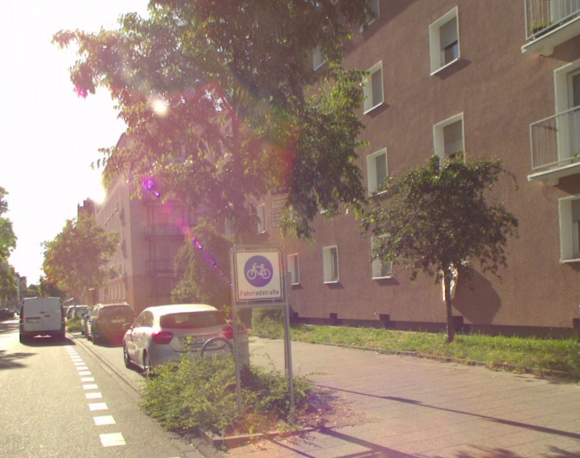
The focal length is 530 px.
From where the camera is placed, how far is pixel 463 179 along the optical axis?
36.5 feet

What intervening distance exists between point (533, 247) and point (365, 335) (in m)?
4.98

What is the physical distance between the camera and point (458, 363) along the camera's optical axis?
9949 mm

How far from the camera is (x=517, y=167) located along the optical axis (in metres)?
13.5

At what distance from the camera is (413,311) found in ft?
54.4

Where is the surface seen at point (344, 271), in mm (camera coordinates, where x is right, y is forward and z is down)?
(1929, 20237, 1623)

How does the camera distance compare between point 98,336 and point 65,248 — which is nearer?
point 98,336

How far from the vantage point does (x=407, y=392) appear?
757 cm

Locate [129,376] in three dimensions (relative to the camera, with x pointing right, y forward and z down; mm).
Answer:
(-3275, 10212, 2935)

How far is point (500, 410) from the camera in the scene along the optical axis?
6330 millimetres

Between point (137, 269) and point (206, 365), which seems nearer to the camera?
point (206, 365)

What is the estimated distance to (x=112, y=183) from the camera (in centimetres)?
848

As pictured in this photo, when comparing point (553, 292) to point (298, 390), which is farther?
point (553, 292)

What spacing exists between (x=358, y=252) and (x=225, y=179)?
41.2ft

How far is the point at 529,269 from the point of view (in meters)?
13.0

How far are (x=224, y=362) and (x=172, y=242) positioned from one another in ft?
123

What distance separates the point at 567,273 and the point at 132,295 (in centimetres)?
3692

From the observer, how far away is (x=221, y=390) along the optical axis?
655 cm

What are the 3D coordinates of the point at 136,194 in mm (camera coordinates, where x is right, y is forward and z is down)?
(-2643, 8971, -582)

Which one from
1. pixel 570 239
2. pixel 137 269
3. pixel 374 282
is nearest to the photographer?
pixel 570 239

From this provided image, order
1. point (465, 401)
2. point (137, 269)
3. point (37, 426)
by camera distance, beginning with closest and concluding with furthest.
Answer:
point (37, 426), point (465, 401), point (137, 269)

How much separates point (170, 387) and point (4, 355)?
11193 mm

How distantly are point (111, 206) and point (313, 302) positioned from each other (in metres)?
37.6
